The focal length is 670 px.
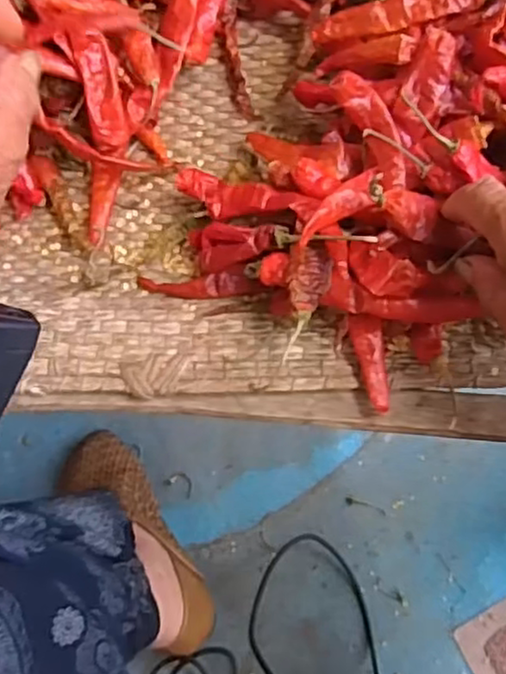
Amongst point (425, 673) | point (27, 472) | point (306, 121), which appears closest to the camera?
point (306, 121)

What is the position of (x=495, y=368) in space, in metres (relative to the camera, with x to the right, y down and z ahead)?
(0.123, 0.016, 0.330)

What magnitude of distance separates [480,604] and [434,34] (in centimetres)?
57.5

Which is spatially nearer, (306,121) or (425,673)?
(306,121)

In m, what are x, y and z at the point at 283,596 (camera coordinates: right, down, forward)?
(0.034, 0.270, 0.715)

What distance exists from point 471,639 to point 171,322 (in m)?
0.519

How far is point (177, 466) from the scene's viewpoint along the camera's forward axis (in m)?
0.745

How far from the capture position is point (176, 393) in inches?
13.45

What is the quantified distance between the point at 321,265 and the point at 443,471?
0.470 m

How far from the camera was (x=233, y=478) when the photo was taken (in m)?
0.740

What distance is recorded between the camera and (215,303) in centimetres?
36.4

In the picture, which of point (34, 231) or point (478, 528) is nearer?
point (34, 231)

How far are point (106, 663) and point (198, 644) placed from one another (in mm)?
312

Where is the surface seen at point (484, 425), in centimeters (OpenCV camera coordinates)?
(11.5, 4.4, 32.5)

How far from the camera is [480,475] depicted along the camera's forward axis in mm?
716

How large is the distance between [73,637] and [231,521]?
0.386 metres

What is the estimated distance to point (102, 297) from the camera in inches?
14.60

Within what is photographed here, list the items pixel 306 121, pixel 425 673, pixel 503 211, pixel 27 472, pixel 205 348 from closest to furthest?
1. pixel 503 211
2. pixel 205 348
3. pixel 306 121
4. pixel 425 673
5. pixel 27 472

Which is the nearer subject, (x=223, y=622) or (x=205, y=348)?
(x=205, y=348)

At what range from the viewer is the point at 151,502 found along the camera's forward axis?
703 mm

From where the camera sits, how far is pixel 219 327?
0.356m

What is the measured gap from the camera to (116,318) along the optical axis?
1.189 feet

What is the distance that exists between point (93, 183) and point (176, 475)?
424 millimetres
